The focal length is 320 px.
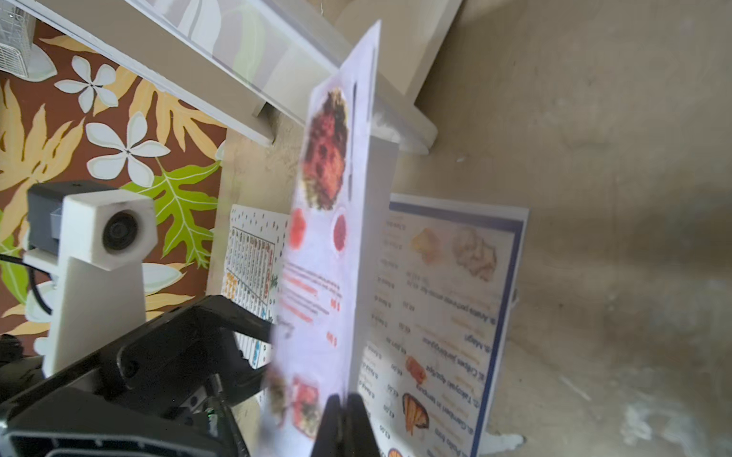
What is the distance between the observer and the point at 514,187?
15.3 centimetres

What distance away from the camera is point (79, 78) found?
57.8 cm

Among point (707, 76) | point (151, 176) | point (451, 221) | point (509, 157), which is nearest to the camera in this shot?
point (707, 76)

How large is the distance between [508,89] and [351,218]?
112 millimetres

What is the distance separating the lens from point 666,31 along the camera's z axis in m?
0.117

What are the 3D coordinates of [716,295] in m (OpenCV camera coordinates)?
(0.101, 0.018, 0.101)

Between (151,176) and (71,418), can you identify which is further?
(151,176)

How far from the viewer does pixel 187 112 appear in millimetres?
697

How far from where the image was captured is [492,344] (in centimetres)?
15.3

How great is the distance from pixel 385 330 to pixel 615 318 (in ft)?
0.404

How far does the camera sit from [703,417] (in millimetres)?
101

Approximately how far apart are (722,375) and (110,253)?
0.230m

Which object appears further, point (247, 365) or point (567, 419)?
point (247, 365)

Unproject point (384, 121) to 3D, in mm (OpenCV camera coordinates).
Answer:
(9, -53, 171)

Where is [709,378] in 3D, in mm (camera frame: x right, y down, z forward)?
(99, 41, 101)

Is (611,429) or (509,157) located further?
(509,157)

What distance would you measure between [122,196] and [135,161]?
2.034 feet

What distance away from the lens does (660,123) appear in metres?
0.115

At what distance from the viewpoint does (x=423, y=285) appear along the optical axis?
19.0cm

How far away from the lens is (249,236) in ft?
1.538

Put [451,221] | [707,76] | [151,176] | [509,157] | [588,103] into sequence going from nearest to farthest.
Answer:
[707,76], [588,103], [509,157], [451,221], [151,176]

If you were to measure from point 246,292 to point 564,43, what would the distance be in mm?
431

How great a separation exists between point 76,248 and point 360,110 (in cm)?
14.0
